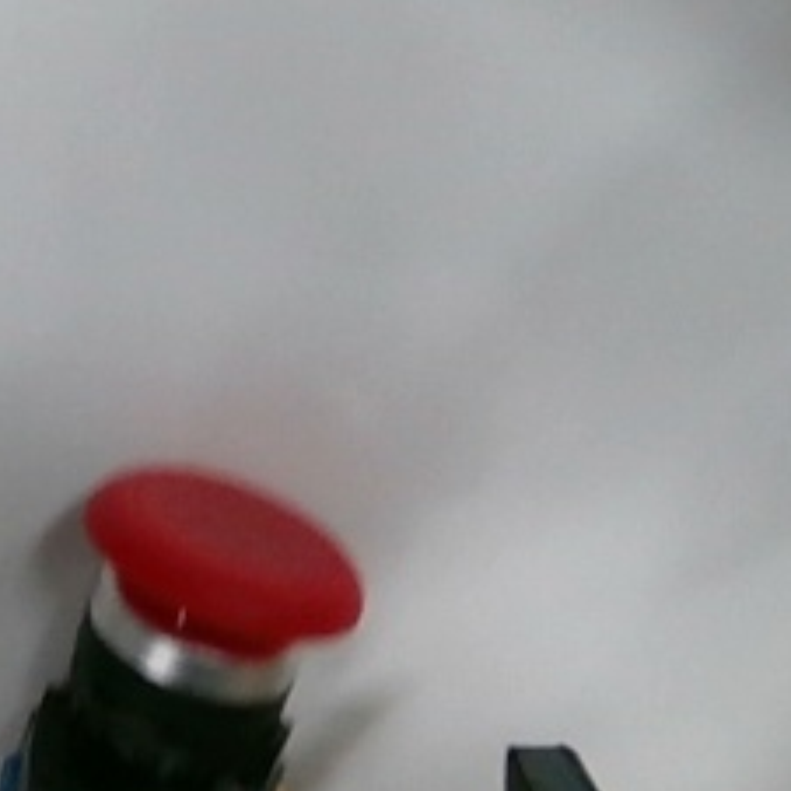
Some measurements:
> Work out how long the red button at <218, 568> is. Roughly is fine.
roughly 4 cm
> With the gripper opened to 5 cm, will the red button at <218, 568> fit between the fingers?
yes
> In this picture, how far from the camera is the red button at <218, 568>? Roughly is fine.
roughly 18 cm
